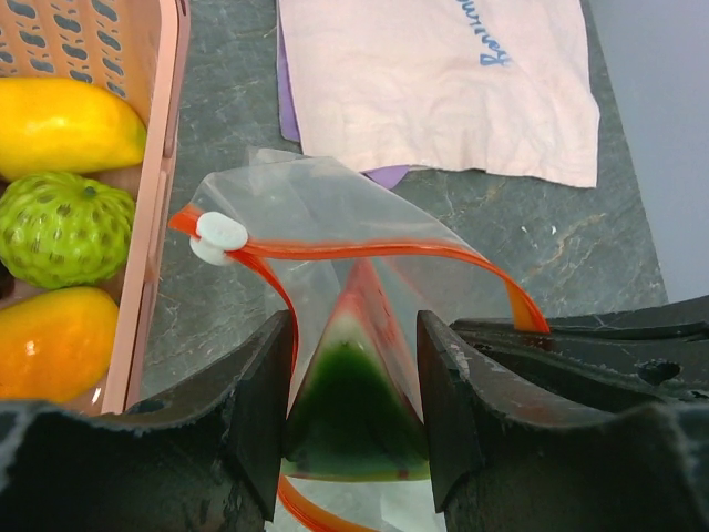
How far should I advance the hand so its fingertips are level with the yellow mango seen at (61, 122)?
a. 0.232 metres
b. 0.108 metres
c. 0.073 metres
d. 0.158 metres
d

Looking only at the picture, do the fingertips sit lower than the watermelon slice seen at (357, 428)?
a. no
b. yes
a

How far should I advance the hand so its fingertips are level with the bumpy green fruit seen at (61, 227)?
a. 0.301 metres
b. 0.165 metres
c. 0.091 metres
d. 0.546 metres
c

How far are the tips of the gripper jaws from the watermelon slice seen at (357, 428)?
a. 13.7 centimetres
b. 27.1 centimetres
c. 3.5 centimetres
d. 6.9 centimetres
c

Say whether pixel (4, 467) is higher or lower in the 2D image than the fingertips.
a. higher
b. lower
b

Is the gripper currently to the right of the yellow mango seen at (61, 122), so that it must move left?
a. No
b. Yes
b

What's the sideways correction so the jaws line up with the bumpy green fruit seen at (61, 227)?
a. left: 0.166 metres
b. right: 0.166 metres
a

